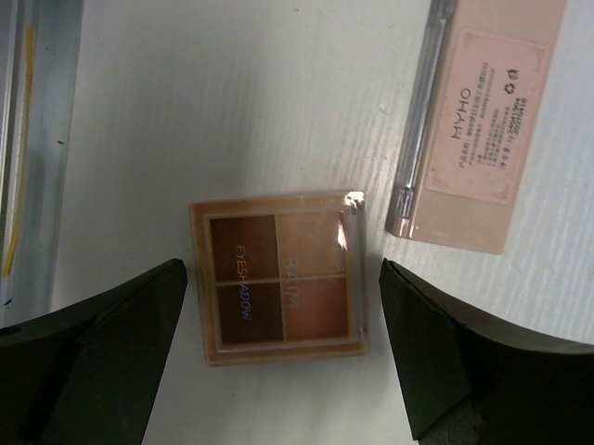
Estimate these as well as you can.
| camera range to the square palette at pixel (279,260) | 5.9in |
